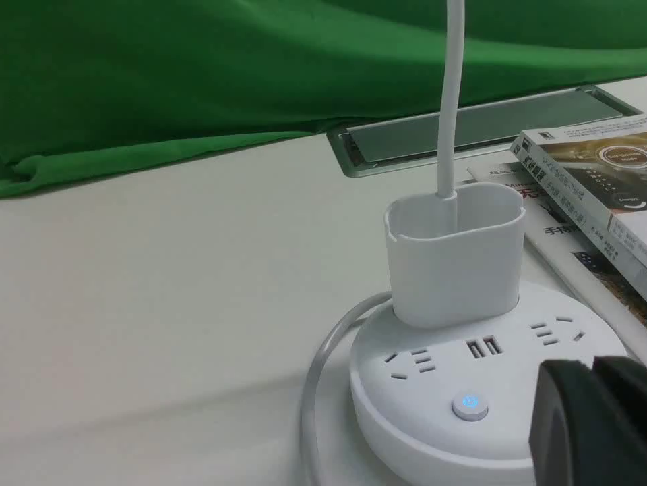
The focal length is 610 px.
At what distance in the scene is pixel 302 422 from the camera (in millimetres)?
313

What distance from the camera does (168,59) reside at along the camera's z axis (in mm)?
595

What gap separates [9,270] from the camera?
489 millimetres

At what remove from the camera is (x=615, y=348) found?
11.33 inches

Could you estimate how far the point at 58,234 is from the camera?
528 millimetres

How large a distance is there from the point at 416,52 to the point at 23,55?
37.2 centimetres

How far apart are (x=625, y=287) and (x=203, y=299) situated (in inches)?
10.61

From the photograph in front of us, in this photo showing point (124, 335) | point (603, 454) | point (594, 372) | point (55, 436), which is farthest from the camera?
point (124, 335)

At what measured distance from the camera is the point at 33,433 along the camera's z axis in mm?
337

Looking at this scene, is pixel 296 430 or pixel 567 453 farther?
pixel 296 430

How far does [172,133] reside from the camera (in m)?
0.637

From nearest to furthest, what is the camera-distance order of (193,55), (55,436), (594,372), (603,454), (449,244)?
(603,454) < (594,372) < (449,244) < (55,436) < (193,55)

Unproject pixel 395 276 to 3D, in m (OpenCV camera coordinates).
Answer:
(0.037, 0.017, 0.309)

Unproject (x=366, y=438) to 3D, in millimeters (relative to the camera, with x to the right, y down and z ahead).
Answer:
(21, 93, 288)

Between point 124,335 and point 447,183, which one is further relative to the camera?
point 124,335

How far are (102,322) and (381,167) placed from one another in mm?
271

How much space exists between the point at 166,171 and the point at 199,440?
0.352 meters

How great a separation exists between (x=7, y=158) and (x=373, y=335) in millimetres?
492

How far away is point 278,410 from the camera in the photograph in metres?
0.323

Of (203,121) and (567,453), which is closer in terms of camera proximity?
(567,453)

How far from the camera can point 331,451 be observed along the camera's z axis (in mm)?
295

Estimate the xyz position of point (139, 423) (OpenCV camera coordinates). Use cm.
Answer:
(-9.8, 9.6, 33.1)

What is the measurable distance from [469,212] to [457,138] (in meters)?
0.281
